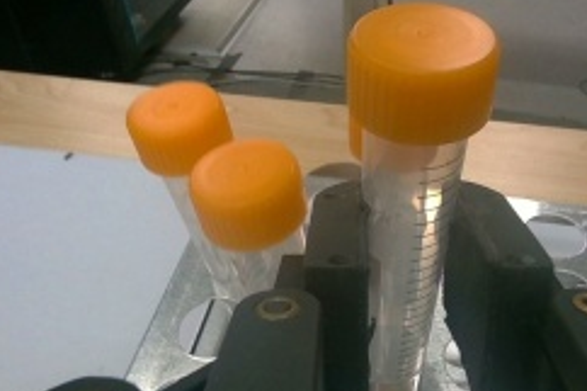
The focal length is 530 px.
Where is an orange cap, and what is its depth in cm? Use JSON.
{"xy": [423, 49], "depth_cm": 6.3}
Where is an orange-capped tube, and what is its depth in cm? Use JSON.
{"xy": [246, 178], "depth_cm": 9.5}
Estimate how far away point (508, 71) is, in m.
1.662
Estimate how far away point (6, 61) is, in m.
1.257
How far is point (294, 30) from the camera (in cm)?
180.4
